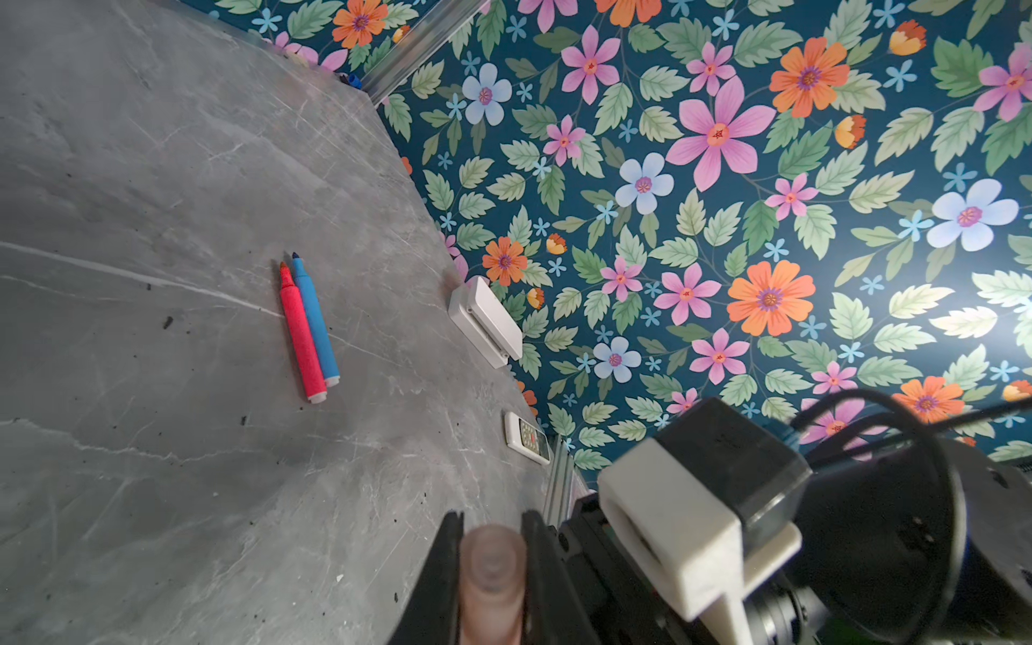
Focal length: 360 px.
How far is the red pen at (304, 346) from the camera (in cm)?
30.3
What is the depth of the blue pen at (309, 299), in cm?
32.1
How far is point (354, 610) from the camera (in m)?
0.273
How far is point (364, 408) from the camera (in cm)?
35.5
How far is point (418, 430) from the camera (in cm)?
40.6
